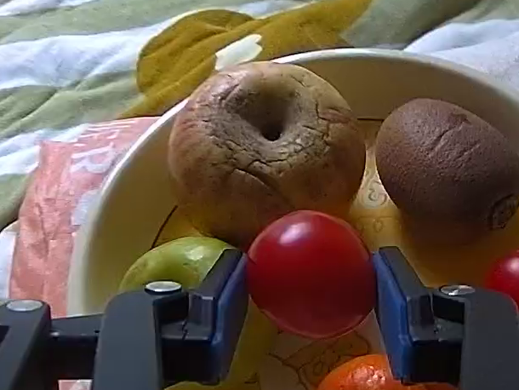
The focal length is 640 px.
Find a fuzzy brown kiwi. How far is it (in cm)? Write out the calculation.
Position in the image: (449, 181)
Edge pixels: (389, 197), (510, 141)
Span in the image = √((510 − 389)² + (197 − 141)²) = 133 px
Physical span ≈ 5.0 cm
Distance = focal length × physical span ÷ span in the image = 640 × 5.0 ÷ 133 = 24.1 cm
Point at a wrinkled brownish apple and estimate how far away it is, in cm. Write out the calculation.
Position in the image: (264, 156)
Edge pixels: (171, 178), (357, 122)
Span in the image = √((357 − 171)² + (178 − 122)²) = 194 px
Physical span ≈ 6.7 cm
Distance = focal length × physical span ÷ span in the image = 640 × 6.7 ÷ 194 = 22.1 cm
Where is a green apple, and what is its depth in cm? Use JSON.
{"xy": [177, 262], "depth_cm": 19.0}
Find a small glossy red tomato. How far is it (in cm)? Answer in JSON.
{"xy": [310, 271], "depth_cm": 13.6}
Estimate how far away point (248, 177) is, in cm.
20.4
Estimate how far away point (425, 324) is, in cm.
10.4
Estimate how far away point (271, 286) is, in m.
0.138
